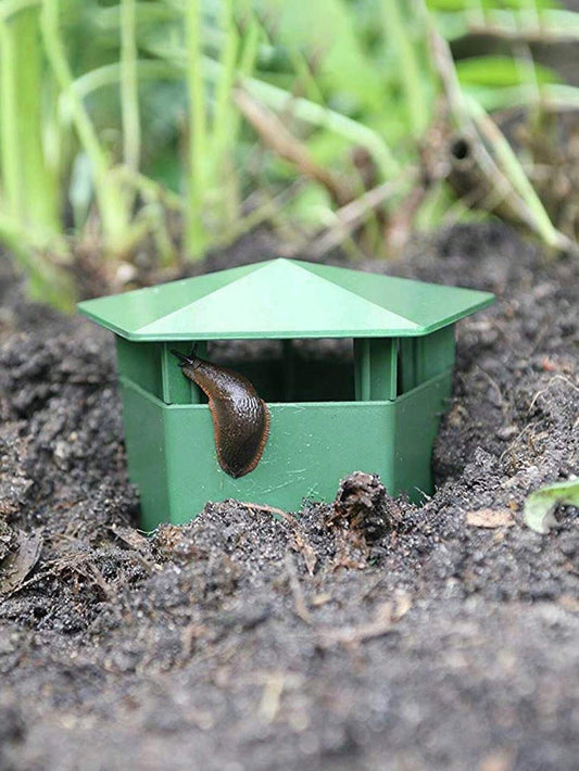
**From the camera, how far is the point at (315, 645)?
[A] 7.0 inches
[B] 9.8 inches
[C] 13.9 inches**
C

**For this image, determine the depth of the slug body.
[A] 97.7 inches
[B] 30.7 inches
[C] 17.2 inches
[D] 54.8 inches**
C

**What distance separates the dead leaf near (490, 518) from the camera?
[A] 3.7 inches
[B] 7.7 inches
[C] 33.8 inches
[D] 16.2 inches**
D

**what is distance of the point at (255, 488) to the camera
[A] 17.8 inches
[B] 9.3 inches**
A

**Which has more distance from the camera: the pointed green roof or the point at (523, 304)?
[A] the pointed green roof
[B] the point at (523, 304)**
B

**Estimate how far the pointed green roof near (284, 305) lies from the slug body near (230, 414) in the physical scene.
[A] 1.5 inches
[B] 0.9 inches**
A

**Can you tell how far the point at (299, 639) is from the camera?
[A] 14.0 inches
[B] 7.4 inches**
A

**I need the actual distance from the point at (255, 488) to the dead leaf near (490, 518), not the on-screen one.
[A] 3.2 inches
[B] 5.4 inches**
A

